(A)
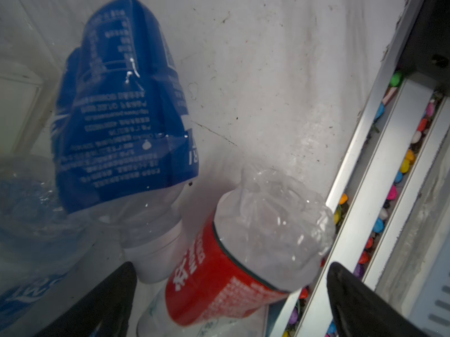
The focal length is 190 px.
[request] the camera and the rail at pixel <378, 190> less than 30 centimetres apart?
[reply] yes
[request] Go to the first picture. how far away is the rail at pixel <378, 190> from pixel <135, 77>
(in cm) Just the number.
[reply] 16.0
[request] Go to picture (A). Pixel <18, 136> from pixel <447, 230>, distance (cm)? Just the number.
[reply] 30.4
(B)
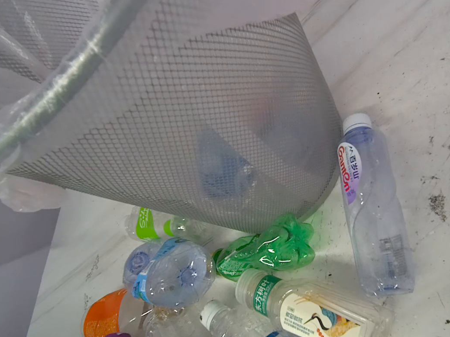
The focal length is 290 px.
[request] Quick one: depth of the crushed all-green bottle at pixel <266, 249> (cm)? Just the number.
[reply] 29.3
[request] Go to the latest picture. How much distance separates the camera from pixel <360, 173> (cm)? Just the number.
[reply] 27.0
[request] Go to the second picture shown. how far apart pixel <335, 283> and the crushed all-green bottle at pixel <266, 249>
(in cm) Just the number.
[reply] 8.8
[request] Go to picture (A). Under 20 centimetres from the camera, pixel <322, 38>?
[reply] yes
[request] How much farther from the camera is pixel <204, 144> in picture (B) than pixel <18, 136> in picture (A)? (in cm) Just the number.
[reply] 8.4
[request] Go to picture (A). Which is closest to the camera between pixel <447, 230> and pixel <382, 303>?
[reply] pixel <382, 303>
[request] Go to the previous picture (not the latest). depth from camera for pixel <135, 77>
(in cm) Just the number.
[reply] 7.6
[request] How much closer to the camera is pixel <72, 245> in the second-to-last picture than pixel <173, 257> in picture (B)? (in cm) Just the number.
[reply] 24.7
